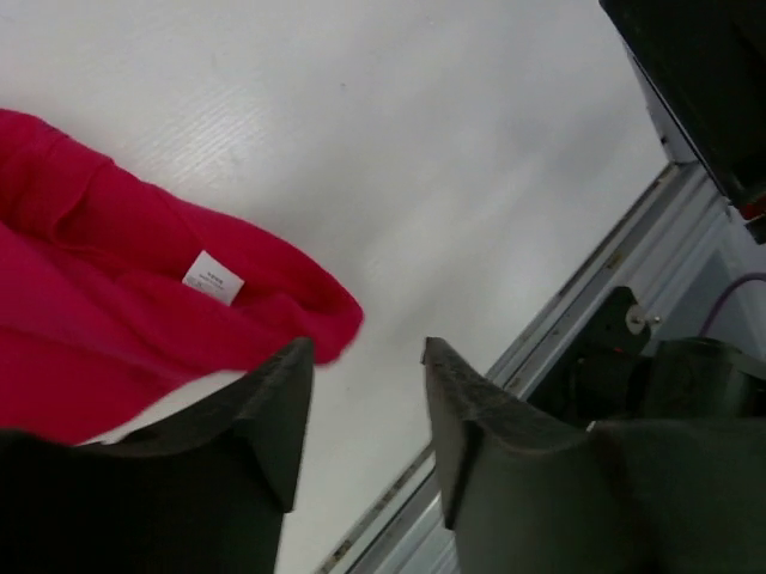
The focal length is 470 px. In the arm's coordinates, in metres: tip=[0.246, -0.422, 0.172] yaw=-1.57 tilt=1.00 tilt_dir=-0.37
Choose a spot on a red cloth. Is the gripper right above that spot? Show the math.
Red cloth: at (104, 331)
Where the gripper would land: (256, 325)
Gap right in the picture ≈ -0.078 m
Gap up in the picture ≈ -0.001 m
Picture right, in the arm's axes = (cos(yaw), sin(yaw)) = (cos(-1.57), sin(-1.57)) = (0.001, -1.000)
Picture up, in the arm's axes = (-sin(yaw), cos(yaw)) = (1.000, 0.001)
Move = gap right · picture right + gap up · picture up = -0.078 · (0.001, -1.000) + (-0.001) · (1.000, 0.001) = (-0.001, 0.078) m
Goal = tip + move = (0.246, -0.422) + (-0.001, 0.078) = (0.245, -0.344) m
Distance to move = √((-0.001)² + 0.078²) = 0.078 m
Lined up (within 0.02 m)? 0.078 ≥ 0.02, so no
